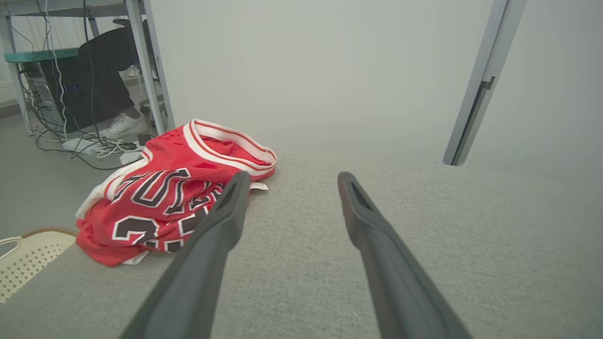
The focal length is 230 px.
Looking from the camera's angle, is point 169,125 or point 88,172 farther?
point 88,172

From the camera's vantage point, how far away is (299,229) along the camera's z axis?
274 millimetres

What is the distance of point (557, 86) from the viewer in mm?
561

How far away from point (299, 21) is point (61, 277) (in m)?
0.723

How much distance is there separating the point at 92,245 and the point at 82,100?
1.579 meters

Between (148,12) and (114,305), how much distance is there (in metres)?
0.912

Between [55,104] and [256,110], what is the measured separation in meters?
1.398

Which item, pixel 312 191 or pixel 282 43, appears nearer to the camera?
pixel 312 191

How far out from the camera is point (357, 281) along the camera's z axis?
216mm

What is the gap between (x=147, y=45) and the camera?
0.881 m

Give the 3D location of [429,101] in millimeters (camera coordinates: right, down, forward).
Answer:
(372, -177, 663)

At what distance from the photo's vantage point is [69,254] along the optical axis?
24.8 cm

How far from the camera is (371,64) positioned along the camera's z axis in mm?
659

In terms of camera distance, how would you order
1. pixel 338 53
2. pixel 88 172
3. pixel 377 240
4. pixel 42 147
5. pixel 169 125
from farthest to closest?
pixel 42 147, pixel 88 172, pixel 169 125, pixel 338 53, pixel 377 240

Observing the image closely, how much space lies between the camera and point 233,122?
2.835 ft

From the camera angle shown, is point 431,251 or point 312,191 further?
point 312,191

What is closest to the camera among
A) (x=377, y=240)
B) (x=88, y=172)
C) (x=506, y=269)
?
(x=377, y=240)

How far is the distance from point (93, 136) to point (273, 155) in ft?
5.243

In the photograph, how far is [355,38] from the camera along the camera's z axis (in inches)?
25.20

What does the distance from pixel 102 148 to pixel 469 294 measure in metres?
1.802

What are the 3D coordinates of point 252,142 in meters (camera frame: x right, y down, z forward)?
(-0.078, -0.032, 0.373)

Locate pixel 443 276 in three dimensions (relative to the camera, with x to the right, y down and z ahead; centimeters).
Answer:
(13.8, 11.0, 21.8)

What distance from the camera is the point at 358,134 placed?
2.501 ft
